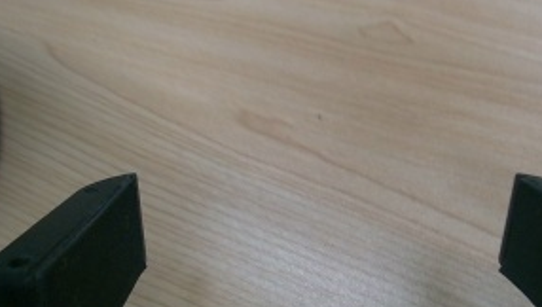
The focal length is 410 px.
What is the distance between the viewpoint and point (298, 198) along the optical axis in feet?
0.450

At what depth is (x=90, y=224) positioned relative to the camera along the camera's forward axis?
0.073 m

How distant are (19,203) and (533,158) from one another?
0.178m

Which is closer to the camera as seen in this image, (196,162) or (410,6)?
(196,162)

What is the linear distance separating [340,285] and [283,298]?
1.8 cm

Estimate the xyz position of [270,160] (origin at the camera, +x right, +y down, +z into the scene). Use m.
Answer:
(0.000, 0.002, 0.145)

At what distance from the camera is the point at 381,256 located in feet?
0.413

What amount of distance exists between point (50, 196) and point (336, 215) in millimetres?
99

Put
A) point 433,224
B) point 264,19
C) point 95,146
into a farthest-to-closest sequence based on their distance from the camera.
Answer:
point 264,19, point 95,146, point 433,224

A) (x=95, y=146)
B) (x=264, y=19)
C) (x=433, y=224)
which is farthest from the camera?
(x=264, y=19)

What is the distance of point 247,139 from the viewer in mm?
150

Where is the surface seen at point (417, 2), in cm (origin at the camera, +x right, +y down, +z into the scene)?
(6.3, -6.4, 17.4)

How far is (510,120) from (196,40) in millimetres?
126

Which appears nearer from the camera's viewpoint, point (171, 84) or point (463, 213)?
point (463, 213)

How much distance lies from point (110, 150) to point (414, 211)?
0.356 ft

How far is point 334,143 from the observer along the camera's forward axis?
0.146 m

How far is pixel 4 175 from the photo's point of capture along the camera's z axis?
15.1cm

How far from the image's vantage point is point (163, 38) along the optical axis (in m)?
0.176

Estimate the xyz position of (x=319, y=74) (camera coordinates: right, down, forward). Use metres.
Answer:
(0.019, -0.031, 0.160)

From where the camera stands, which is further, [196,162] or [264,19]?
[264,19]

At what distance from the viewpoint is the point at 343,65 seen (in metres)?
0.162

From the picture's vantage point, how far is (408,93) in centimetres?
15.3

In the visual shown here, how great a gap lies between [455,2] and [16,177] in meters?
0.186
